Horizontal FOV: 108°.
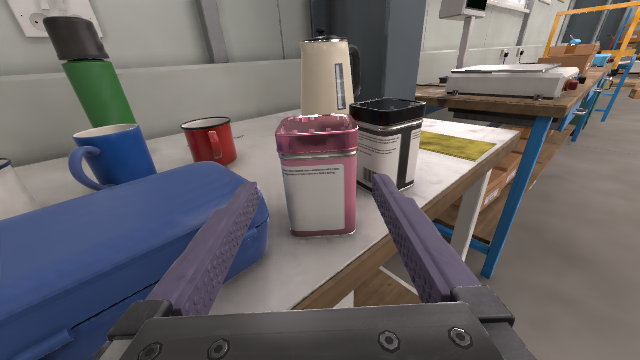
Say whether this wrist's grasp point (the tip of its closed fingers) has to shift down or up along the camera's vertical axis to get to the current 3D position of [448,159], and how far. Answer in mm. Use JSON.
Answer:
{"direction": "up", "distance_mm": 42}

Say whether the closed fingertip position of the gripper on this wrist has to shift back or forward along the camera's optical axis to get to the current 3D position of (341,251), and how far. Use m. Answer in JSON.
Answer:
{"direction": "forward", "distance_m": 0.066}

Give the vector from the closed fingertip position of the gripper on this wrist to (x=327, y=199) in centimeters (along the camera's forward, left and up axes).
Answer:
(6.2, -1.1, -1.3)

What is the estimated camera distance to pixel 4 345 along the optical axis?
4.57 inches

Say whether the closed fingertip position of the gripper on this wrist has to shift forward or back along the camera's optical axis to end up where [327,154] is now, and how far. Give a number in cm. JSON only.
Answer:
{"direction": "forward", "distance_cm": 4.1}

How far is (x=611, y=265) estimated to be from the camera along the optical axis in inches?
45.90

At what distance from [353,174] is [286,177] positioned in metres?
0.063

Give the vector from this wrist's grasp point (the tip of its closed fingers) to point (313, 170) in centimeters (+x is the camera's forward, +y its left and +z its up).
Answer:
(4.8, 0.3, 1.5)

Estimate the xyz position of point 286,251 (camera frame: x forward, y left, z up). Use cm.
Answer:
(23.9, 3.4, -7.3)

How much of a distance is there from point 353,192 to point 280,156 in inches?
3.10

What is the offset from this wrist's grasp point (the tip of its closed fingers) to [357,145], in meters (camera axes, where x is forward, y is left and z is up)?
(0.044, -0.037, 0.037)

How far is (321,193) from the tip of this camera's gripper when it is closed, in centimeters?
6.0

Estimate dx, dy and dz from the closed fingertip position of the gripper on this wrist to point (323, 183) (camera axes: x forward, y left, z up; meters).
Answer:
(0.054, -0.007, 0.003)

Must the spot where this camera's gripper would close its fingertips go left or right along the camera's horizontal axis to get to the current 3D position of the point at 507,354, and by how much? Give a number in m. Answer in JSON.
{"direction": "right", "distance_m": 0.048}

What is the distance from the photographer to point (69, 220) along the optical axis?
6.96 inches

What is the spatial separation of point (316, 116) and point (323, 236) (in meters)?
0.131

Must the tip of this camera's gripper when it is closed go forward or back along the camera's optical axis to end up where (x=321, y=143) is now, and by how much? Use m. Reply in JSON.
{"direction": "forward", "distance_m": 0.035}

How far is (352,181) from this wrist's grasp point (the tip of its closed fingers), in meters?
0.067

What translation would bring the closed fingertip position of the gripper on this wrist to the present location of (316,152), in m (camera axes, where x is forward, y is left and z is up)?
(0.038, 0.000, 0.030)

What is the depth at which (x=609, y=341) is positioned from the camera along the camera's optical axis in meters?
0.871
